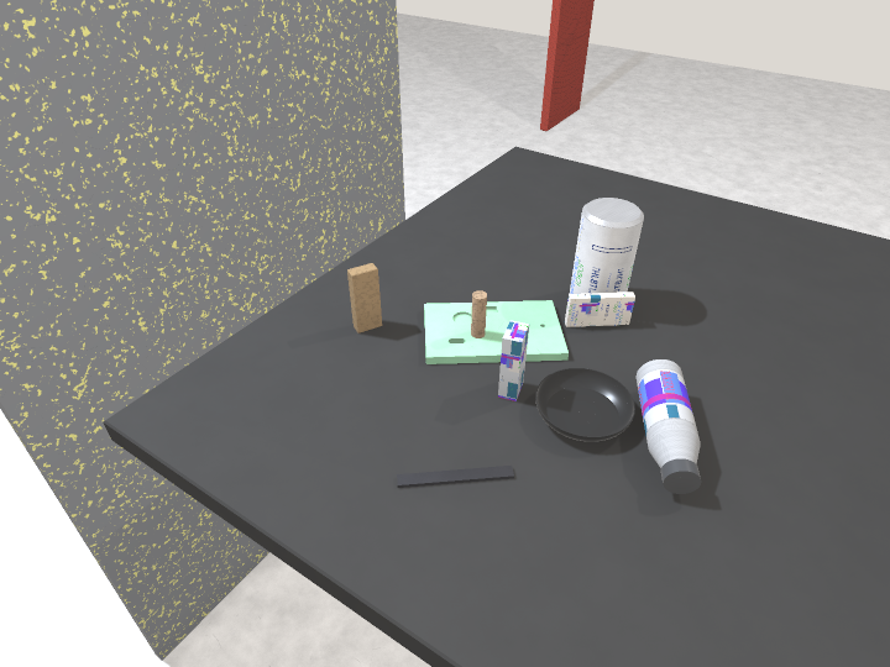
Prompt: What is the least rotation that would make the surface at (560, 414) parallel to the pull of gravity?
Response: about 90 degrees

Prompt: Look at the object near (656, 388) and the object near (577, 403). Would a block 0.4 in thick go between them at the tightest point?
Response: no

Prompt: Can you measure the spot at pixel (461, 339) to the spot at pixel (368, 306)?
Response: about 4.3 in

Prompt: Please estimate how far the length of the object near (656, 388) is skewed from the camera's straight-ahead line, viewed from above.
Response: about 7 degrees

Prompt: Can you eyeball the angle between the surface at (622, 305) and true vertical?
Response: about 0 degrees

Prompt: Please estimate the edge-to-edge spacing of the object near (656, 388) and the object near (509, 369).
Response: about 4.3 in

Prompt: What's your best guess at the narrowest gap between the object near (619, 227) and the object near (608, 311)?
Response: about 0.3 in

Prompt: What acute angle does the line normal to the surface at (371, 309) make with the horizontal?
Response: about 0 degrees

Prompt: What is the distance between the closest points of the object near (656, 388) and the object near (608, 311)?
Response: about 4.2 in

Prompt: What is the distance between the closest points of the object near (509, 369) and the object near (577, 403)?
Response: about 0.7 in

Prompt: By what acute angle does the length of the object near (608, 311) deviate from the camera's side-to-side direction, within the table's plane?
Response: about 4 degrees

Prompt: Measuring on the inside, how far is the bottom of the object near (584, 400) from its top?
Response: about 0.6 in

